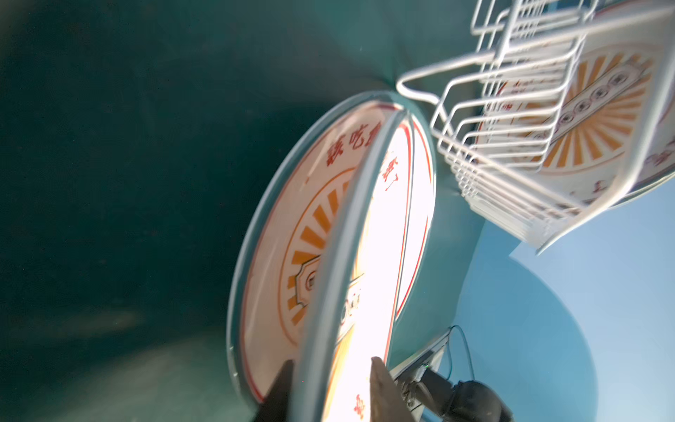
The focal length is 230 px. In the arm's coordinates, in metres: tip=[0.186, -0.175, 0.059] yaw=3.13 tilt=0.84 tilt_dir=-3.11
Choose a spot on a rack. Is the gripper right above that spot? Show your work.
Rack: at (495, 134)
Where the gripper would land: (277, 323)
Error right in the picture ≈ 0.330 m
Error up in the picture ≈ 0.068 m
Picture right, in the arm's axes = (cos(yaw), sin(yaw)) = (cos(3.13), sin(3.13)) = (-1.000, 0.012)
Picture up, in the arm's axes = (-sin(yaw), cos(yaw)) = (-0.012, -1.000)
Move = error right × picture right + error up × picture up = 0.330 × (-1.000, 0.012) + 0.068 × (-0.012, -1.000) = (-0.331, -0.064) m
New position = tip + move = (0.186, -0.175) + (-0.331, -0.064) = (-0.145, -0.239) m
Length of the move = √((-0.331)² + (-0.064)²) = 0.337 m
Lined up (within 0.02 m)? 0.337 ≥ 0.02, so no
